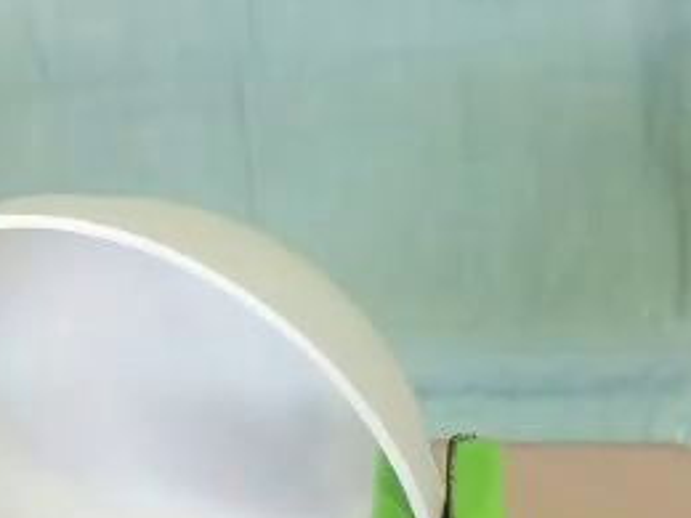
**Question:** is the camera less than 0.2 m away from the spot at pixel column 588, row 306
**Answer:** no

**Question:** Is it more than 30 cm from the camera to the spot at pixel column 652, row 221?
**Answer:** yes

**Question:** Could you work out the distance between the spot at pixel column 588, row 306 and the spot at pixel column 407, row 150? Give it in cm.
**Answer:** It comes to 10.0 cm.

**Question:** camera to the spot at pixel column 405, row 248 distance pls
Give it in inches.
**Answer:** The camera is 16.2 in from the spot at pixel column 405, row 248.

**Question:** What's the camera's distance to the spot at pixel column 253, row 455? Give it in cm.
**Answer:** Looks like 17.0 cm.

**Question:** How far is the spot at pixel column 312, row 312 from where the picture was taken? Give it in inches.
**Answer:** Roughly 5.0 in.

